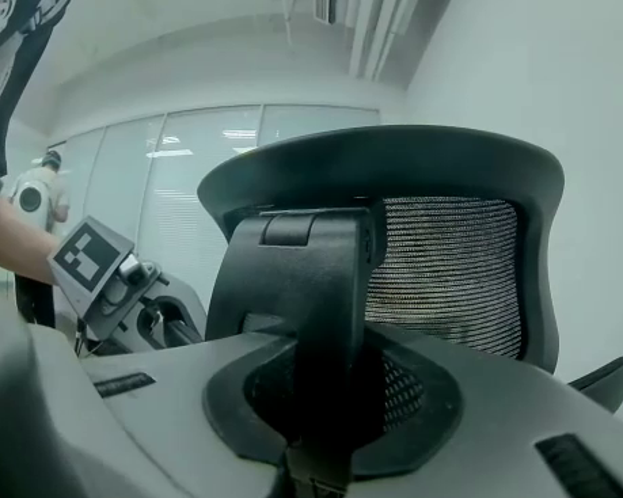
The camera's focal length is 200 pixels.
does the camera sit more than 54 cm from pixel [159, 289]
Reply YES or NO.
NO
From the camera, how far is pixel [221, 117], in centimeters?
Approximately 159.4 cm
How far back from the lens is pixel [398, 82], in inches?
Approximately 58.1 in
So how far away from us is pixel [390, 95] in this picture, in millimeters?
Approximately 1491 mm
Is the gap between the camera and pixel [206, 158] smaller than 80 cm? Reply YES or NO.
NO
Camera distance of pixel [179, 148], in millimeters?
Approximately 1619 mm
